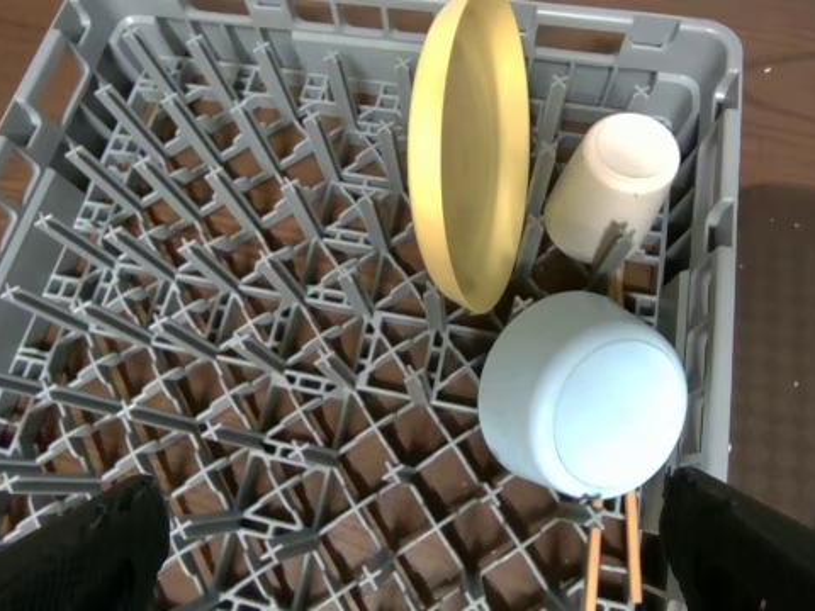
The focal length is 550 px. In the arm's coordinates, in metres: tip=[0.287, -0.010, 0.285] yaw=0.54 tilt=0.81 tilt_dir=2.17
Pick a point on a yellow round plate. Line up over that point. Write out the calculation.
Yellow round plate: pixel (467, 146)
Going straight down, the gripper lands at: (428, 505)
Gap right in the image: about 0.027 m
Gap up in the image: about 0.210 m
Image right, in the arm's axes = (cos(yaw), sin(yaw)) = (cos(0.54), sin(0.54)) = (0.858, 0.514)
Image up, in the arm's axes = (-sin(yaw), cos(yaw)) = (-0.514, 0.858)
Move = gap right * image right + gap up * image up = 0.027 * (0.858, 0.514) + 0.210 * (-0.514, 0.858) = (-0.085, 0.194) m
Goal = tip + move = (0.287, -0.010) + (-0.085, 0.194) = (0.202, 0.184) m
Distance to move = sqrt((-0.085)^2 + 0.194^2) = 0.212 m
Lined up before moving (within 0.02 m)? 0.212 >= 0.02, so no
